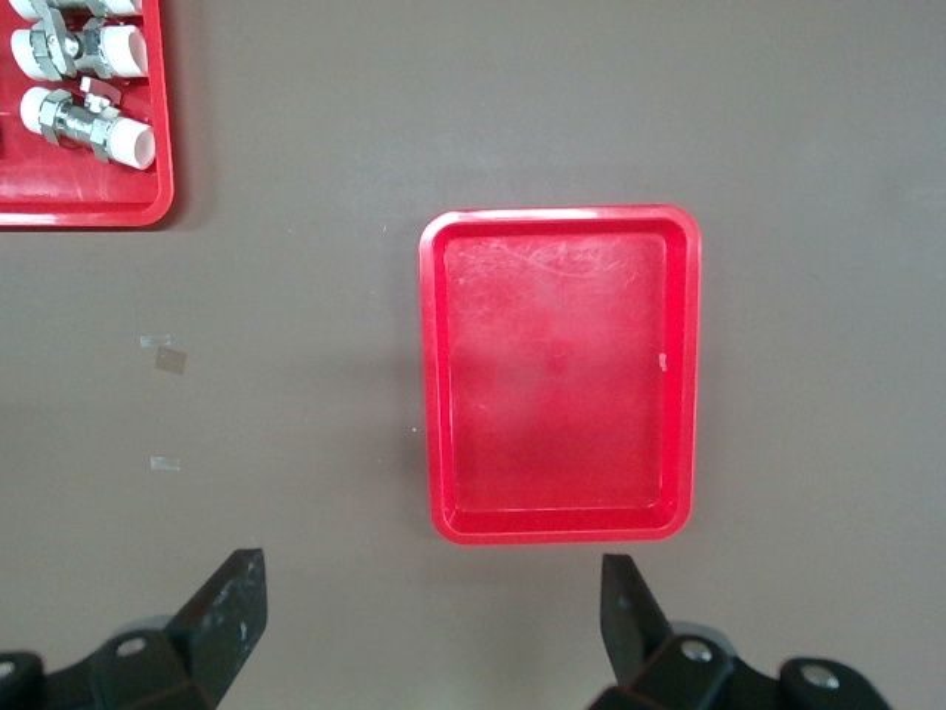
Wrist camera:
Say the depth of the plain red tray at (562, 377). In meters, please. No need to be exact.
0.58 m.
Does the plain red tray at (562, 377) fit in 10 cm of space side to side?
No.
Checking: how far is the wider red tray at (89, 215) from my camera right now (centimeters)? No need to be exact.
54 cm.
